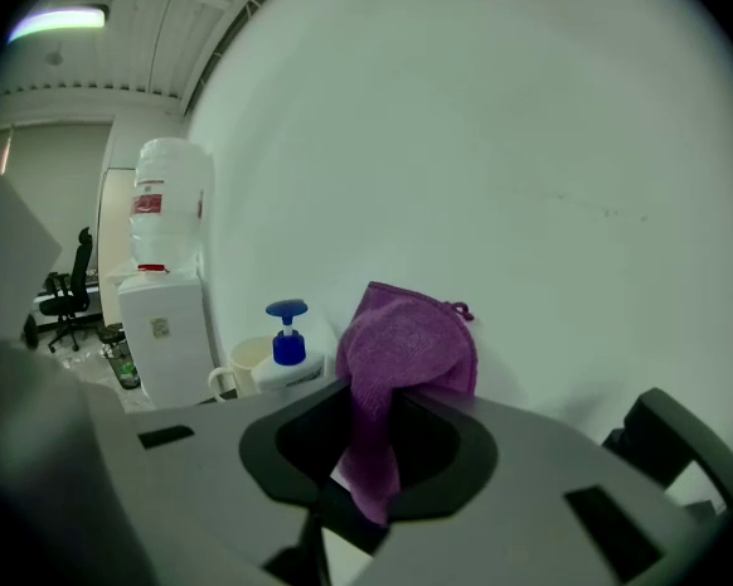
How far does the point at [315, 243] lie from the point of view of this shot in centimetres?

20.1 centimeters

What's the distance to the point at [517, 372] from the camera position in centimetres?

11.1 centimeters

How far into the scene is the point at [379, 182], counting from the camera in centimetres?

14.7 centimeters

